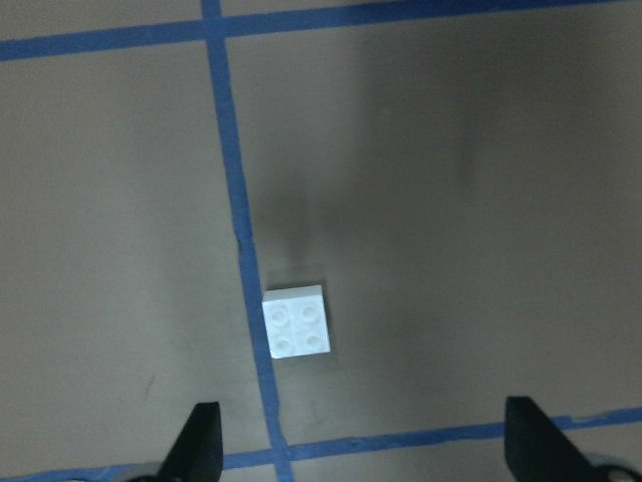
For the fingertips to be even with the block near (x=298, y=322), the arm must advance 8.5 cm.
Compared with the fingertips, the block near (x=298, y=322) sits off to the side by 2.6 cm left.
